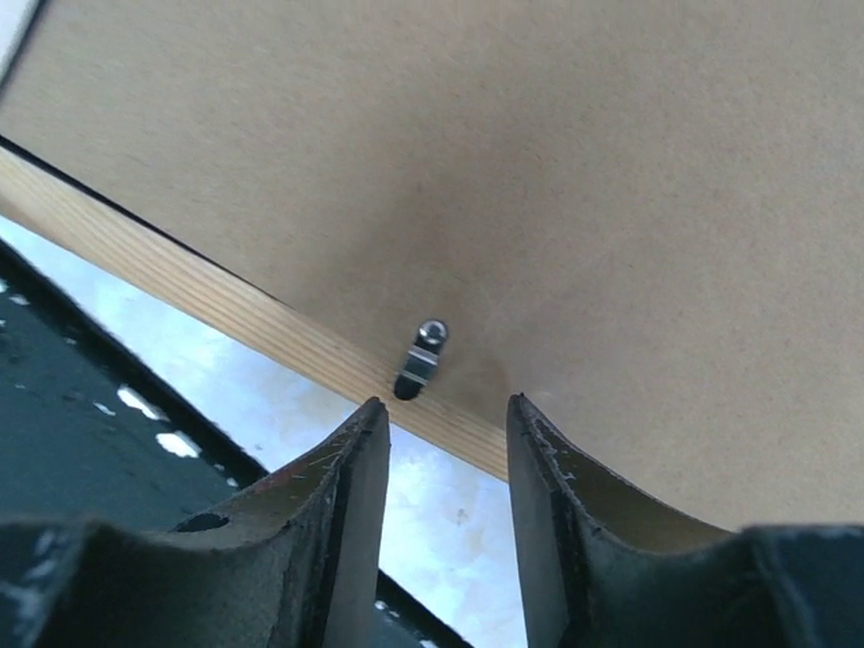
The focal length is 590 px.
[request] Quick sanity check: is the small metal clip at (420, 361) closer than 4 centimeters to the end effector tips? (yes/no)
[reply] yes
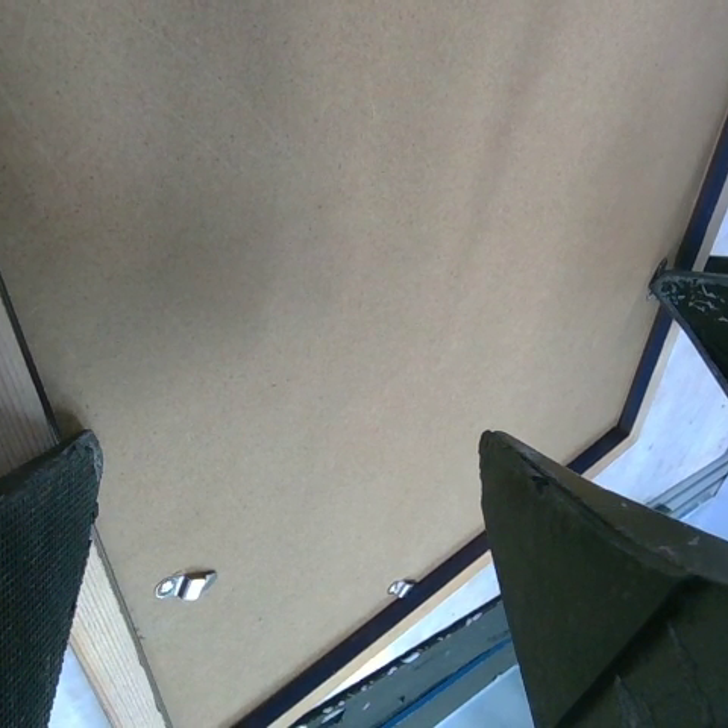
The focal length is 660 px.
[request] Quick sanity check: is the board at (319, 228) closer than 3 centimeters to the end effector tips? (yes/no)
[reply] no
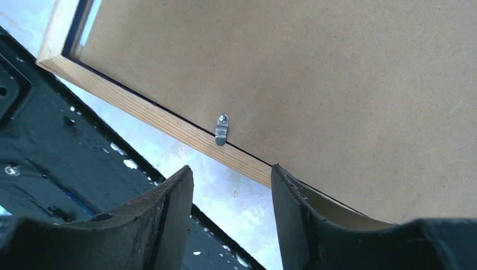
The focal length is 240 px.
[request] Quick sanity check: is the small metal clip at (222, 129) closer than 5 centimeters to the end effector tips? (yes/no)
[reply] yes
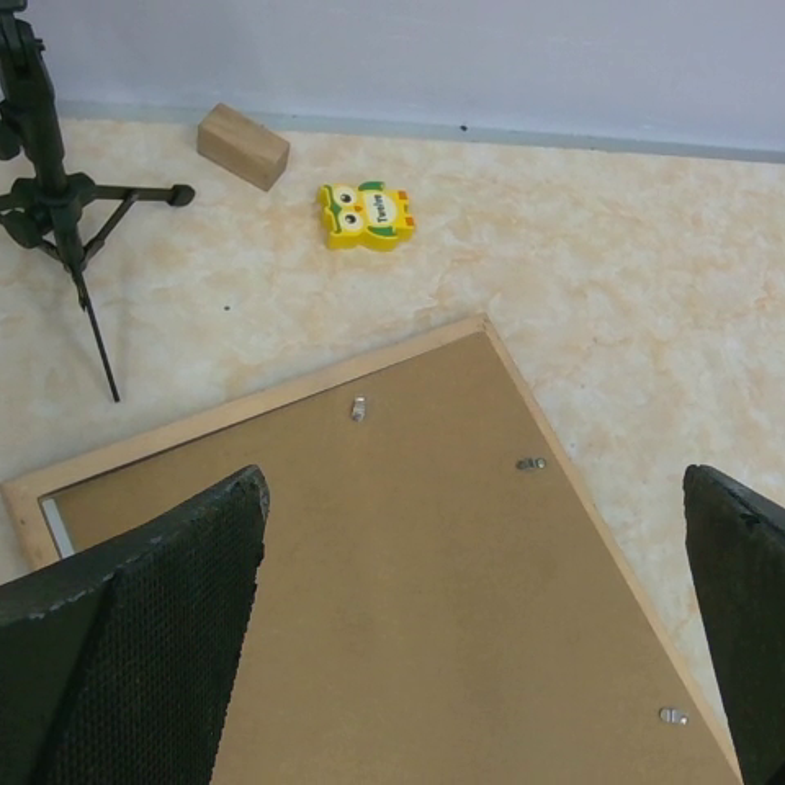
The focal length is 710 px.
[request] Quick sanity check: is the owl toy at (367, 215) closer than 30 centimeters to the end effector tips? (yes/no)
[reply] no
